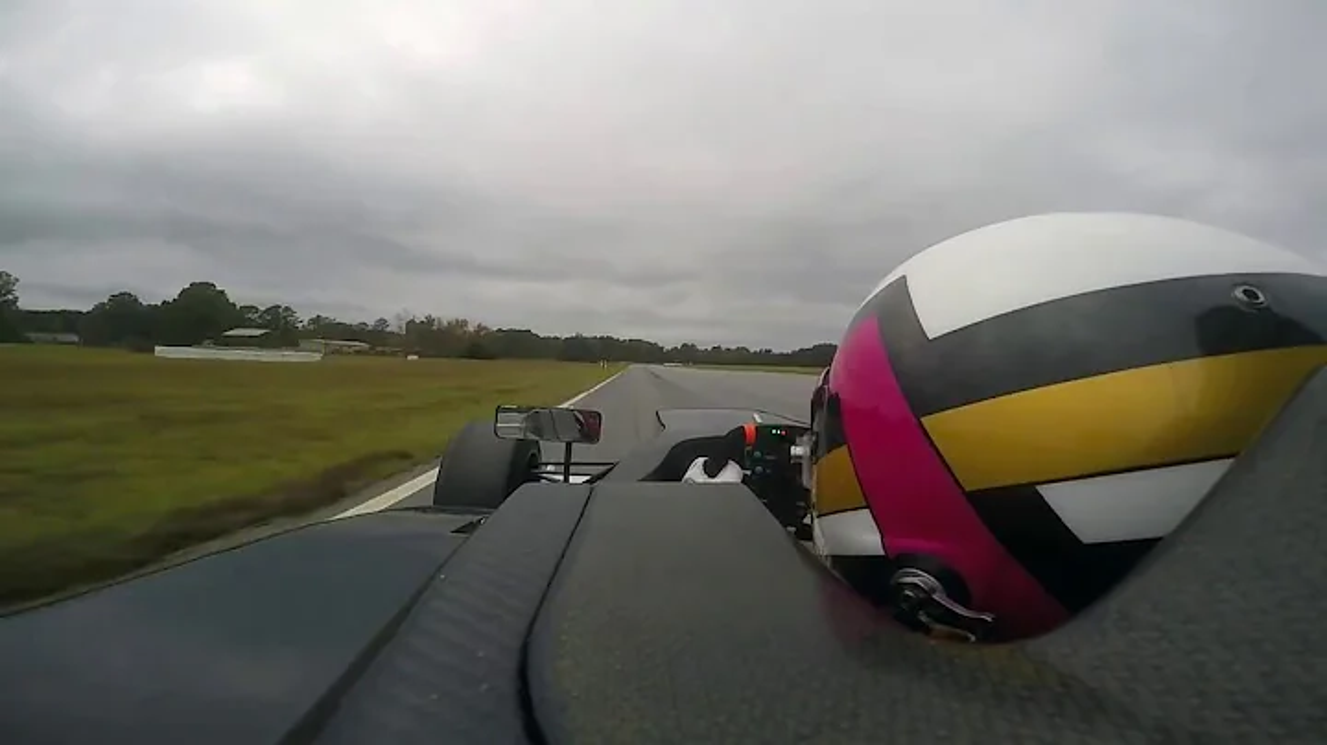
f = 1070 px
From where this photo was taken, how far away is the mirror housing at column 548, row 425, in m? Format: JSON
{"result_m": 1.7}
